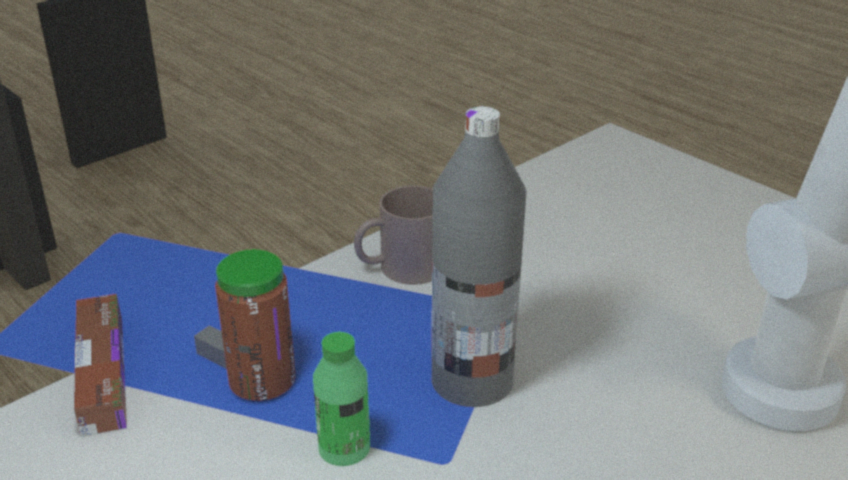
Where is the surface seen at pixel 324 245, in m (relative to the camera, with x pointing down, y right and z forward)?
(0.015, -0.278, 2.690)

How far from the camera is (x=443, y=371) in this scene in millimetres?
984

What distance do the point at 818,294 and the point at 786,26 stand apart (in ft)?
11.881

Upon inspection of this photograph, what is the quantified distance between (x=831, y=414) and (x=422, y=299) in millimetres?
462

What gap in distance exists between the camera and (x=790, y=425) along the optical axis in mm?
955

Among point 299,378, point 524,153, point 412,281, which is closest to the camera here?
point 299,378

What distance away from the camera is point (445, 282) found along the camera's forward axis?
92.3 cm

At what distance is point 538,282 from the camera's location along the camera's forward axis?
1.181 meters

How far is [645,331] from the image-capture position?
1.100m

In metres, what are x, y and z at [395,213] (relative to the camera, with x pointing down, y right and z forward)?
(-0.033, -0.036, 1.204)

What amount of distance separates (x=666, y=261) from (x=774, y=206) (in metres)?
0.341

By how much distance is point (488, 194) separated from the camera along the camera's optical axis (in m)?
0.865

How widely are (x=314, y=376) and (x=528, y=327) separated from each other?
0.311 metres

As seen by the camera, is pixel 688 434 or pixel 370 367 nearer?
pixel 688 434

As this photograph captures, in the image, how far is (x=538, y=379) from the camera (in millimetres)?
1029

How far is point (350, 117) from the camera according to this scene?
3.389 meters

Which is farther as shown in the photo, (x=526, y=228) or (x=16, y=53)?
(x=16, y=53)
